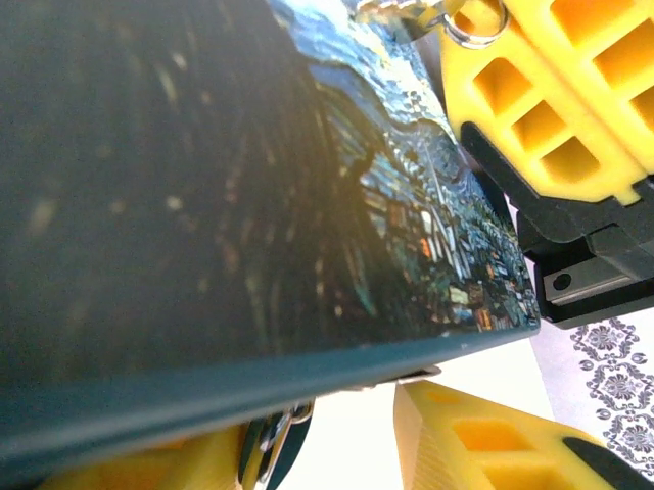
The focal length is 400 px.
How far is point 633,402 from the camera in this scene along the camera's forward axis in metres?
0.474

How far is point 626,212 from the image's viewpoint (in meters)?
0.087

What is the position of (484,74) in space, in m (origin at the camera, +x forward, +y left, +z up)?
(0.091, -0.038, 0.040)

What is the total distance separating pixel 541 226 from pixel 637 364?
518 millimetres

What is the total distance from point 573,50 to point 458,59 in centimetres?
2.2

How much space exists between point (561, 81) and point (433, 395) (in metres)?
0.068

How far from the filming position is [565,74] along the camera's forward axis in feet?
0.255

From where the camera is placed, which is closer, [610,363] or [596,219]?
[596,219]

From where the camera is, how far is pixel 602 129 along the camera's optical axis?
80mm

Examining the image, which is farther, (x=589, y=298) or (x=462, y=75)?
(x=589, y=298)

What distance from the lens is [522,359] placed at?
0.415 meters

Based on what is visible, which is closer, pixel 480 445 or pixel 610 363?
pixel 480 445

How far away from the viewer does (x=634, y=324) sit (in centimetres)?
48.5

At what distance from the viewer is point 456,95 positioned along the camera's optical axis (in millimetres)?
92

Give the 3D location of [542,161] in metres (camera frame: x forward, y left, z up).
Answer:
(0.092, -0.051, 0.020)

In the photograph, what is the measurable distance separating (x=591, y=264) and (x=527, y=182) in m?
0.043

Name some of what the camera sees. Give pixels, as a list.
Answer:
- padlock (274, 440)
- tin (152, 203)
- key ring (476, 25)

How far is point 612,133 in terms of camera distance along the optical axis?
0.080 meters
